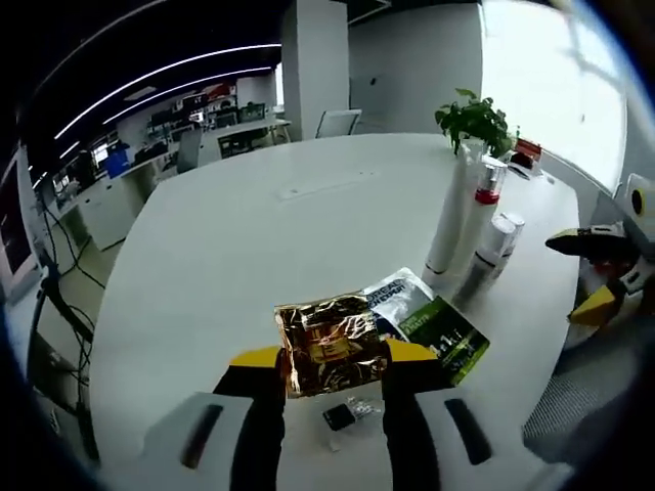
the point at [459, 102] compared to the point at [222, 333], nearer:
the point at [222, 333]
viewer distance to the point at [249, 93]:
4.325 m
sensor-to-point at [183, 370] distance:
0.172 m
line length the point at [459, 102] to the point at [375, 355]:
2.789 m
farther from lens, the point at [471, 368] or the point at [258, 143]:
the point at [258, 143]
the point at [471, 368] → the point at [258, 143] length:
3.510 m
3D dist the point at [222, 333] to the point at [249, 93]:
6.121 m
